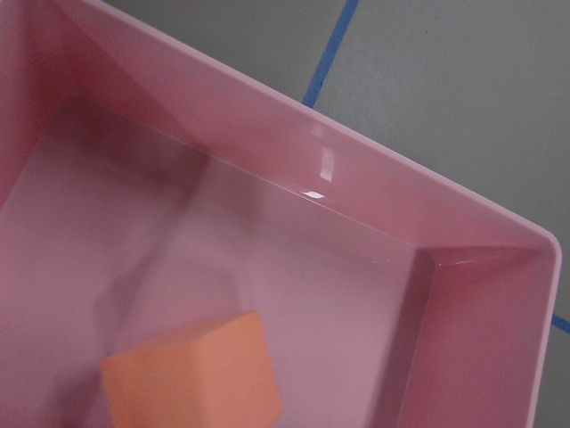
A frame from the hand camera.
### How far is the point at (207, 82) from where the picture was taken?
about 0.210 m

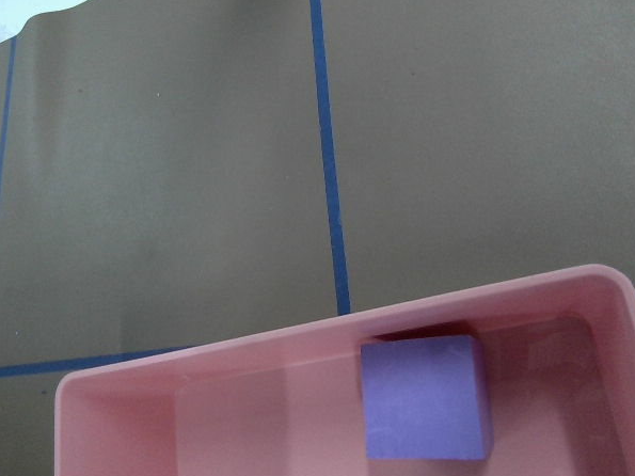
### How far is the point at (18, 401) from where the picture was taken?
about 0.471 m

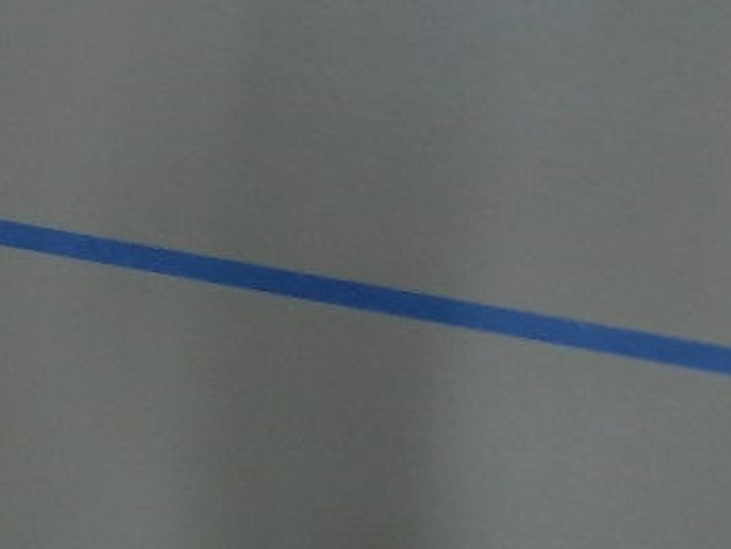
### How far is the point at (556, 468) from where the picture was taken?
about 0.354 m

